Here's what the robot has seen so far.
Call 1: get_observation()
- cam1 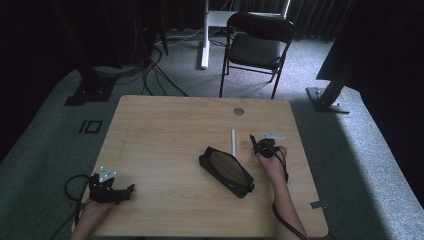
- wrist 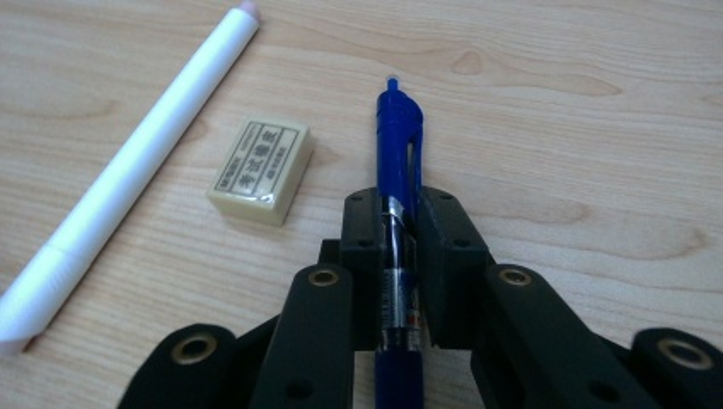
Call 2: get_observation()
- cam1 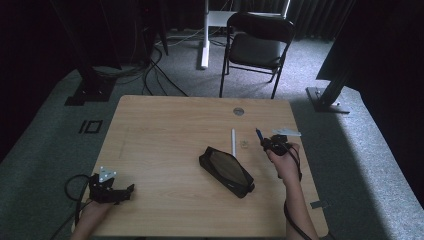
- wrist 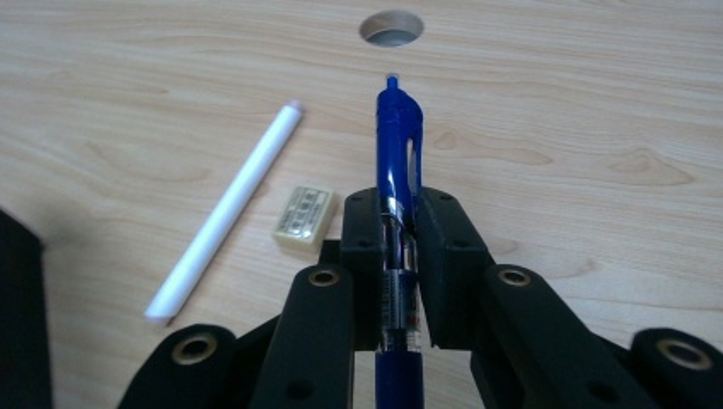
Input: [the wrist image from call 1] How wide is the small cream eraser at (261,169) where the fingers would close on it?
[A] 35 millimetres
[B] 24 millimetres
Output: B
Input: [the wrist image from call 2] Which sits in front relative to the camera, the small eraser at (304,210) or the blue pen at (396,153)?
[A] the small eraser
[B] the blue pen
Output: B
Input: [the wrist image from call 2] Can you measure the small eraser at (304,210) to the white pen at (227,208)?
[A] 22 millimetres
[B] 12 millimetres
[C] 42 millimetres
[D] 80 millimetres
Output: C
